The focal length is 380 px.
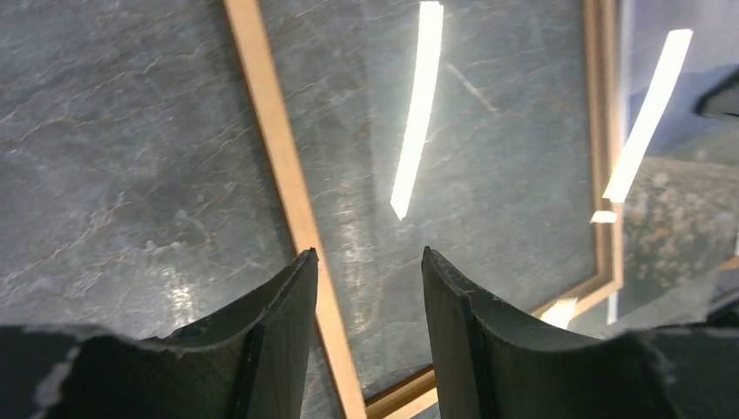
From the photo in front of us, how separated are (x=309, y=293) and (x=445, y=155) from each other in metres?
0.21

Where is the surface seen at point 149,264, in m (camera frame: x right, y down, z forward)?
(-0.136, 0.032, 0.226)

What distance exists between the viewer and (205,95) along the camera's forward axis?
22.5 centimetres

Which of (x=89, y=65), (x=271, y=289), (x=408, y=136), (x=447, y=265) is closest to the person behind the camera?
(x=271, y=289)

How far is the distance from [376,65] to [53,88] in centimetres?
18.7

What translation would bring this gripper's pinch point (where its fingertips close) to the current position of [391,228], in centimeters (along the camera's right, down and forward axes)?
(1.4, -0.5, 14.7)

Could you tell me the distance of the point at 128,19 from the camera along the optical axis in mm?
202

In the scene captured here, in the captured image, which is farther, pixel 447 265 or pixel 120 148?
pixel 120 148

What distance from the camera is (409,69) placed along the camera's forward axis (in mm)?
281

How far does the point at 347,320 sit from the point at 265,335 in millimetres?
224

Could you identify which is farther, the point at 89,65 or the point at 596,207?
the point at 596,207

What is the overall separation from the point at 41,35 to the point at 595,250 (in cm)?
48.9

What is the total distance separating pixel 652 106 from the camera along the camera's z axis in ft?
1.30

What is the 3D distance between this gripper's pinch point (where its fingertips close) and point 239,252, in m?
0.13

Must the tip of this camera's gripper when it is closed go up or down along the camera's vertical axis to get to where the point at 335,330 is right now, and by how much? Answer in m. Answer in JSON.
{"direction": "down", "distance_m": 0.066}

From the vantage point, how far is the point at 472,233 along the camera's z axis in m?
0.33

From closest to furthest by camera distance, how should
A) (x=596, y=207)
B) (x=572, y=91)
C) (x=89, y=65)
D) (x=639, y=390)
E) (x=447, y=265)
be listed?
1. (x=639, y=390)
2. (x=447, y=265)
3. (x=89, y=65)
4. (x=572, y=91)
5. (x=596, y=207)

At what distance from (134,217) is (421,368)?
25.3 centimetres

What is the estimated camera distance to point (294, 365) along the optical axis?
0.338 feet

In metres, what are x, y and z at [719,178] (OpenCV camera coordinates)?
(0.447, -0.043, 0.487)

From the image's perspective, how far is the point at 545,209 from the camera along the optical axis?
37.1 cm

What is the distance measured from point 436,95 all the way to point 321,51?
0.10 meters

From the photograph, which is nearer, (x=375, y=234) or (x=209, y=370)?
(x=209, y=370)

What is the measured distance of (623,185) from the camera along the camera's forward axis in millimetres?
408

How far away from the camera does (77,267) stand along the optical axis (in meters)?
0.21

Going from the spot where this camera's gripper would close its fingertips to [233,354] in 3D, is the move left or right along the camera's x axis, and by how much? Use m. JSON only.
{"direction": "left", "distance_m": 0.020}

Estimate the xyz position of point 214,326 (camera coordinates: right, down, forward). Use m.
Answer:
(-0.033, 0.024, 0.077)
